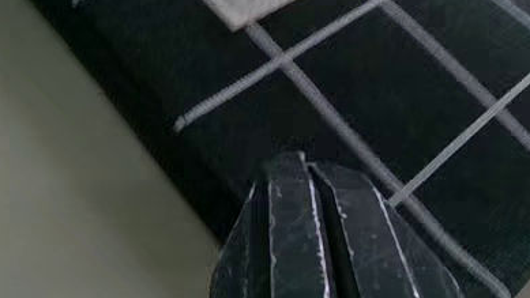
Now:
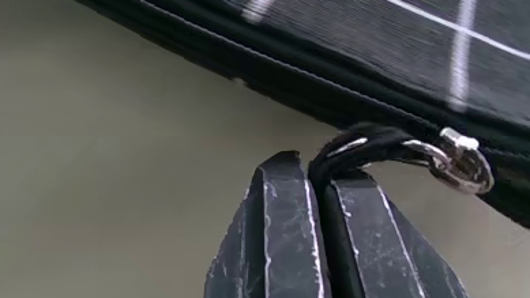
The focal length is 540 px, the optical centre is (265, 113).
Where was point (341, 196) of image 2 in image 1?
on the gripper
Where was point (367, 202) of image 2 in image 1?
on the gripper
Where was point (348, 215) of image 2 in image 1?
on the gripper
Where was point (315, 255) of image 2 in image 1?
on the gripper
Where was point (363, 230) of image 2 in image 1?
on the gripper
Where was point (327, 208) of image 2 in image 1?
on the gripper
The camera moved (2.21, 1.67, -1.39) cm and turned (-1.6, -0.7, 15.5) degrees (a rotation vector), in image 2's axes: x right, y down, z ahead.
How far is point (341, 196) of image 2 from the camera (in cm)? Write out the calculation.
Match in image 1: it moves with the camera, so can't triangulate
Depth: about 7.5 cm
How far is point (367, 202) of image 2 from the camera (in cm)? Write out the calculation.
Match in image 1: it moves with the camera, so can't triangulate
Depth: about 7.5 cm
